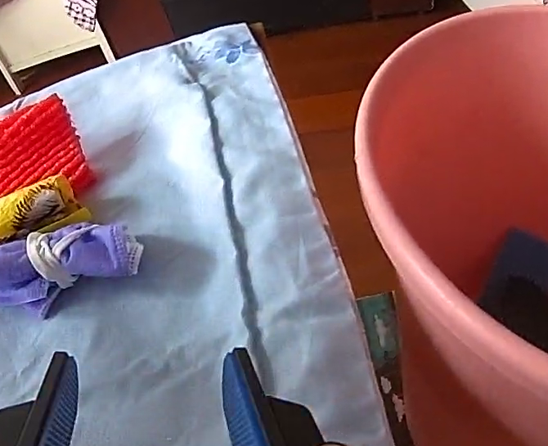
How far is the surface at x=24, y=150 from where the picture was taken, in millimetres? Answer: 253 millimetres.
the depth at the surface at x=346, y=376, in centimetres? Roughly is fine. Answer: 16 centimetres.
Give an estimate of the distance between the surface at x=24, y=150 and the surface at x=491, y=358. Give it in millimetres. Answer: 247 millimetres.
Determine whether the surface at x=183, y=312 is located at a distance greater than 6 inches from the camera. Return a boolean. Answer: True
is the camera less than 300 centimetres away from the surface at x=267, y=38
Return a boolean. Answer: True
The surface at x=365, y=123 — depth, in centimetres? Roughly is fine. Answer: 20 centimetres.
